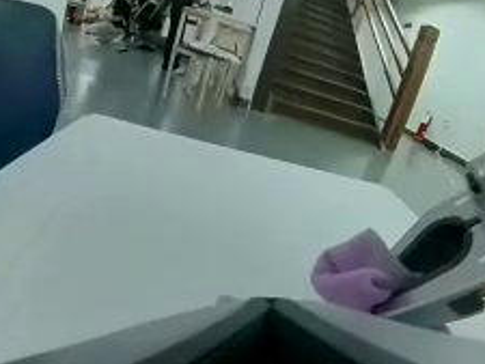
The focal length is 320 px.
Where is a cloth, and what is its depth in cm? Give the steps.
Location: (361, 276)
Opposite edges: (335, 248), (381, 303)
Span in the image = √((381 - 335)² + (303 - 248)²) = 72 px
Real span ≈ 5.2 cm
Depth = focal length × real span / span in the image = 320 × 5.2 / 72 = 23.1 cm
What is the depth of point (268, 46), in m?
2.580
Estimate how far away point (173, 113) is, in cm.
216.5
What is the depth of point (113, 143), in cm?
46.9
